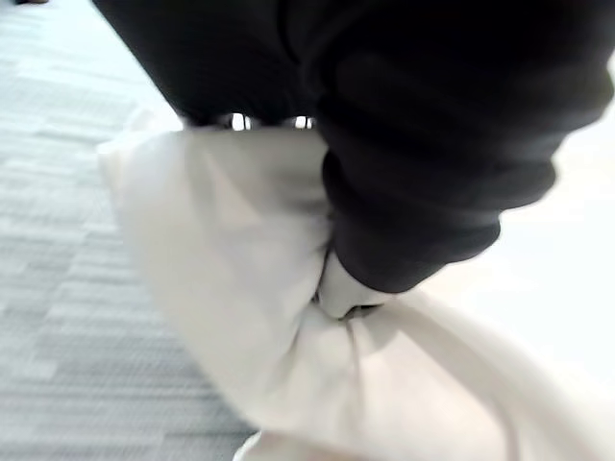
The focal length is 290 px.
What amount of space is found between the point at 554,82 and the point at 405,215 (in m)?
0.032

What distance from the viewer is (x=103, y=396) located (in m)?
0.517

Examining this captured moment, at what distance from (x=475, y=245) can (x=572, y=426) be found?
4.20 inches

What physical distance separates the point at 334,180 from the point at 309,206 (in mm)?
16

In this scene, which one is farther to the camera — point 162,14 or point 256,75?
point 256,75

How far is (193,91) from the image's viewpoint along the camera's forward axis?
2.93 inches

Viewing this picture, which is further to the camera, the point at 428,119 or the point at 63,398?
the point at 63,398

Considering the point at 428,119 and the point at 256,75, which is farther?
the point at 256,75

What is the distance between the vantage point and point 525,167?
58mm

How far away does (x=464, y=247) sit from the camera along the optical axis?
2.87 inches

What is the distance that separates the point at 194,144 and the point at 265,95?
1.08 inches

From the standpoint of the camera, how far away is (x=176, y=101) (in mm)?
79

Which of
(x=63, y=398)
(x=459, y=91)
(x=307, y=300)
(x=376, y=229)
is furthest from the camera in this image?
(x=63, y=398)

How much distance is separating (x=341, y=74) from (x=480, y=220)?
0.158 ft

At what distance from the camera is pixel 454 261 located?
7.7cm

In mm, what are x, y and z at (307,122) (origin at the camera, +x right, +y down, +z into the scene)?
(-3, -39, 96)

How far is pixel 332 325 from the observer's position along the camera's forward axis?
0.096 metres

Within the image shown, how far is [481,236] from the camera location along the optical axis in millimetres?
75

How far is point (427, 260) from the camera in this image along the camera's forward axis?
0.073 m

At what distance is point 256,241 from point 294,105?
0.152 feet

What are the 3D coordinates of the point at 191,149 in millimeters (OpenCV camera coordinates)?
(-39, -28, 91)

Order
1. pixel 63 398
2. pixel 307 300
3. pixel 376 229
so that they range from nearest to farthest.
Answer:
1. pixel 376 229
2. pixel 307 300
3. pixel 63 398

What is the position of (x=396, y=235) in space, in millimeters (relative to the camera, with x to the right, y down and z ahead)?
(19, -1, 67)
